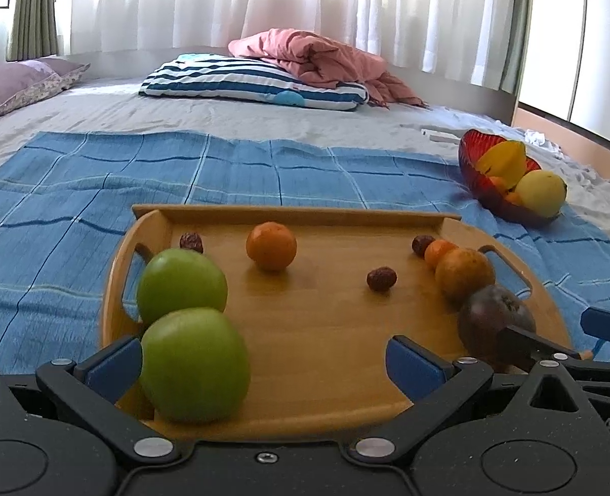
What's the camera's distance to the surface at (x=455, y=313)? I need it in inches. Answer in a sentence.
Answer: The surface at (x=455, y=313) lies at roughly 12 in from the camera.
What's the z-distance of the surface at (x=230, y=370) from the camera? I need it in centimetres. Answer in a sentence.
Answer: The surface at (x=230, y=370) sits 17 cm from the camera.
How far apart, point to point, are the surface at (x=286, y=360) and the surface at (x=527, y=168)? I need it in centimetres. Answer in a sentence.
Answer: A string stretched from the surface at (x=286, y=360) to the surface at (x=527, y=168) would measure 59 cm.
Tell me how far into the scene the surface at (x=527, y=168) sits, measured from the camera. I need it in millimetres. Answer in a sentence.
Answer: The distance from the camera to the surface at (x=527, y=168) is 588 mm.
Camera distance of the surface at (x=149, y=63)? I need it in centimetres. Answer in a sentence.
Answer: From the lens, the surface at (x=149, y=63) is about 140 cm away.
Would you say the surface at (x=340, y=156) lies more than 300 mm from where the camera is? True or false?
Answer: true
